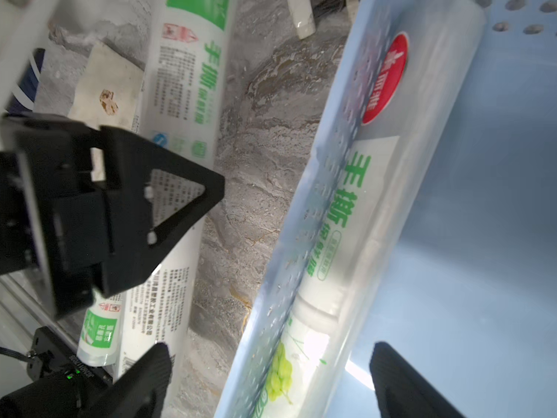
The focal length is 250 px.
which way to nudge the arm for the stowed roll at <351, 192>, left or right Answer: Should be right.
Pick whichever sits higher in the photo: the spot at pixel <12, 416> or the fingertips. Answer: The fingertips are higher in the photo.
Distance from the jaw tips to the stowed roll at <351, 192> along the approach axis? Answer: 3.2 in from the fingertips.
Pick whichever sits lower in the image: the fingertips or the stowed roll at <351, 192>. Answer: In the image, the fingertips appear lower than the stowed roll at <351, 192>.
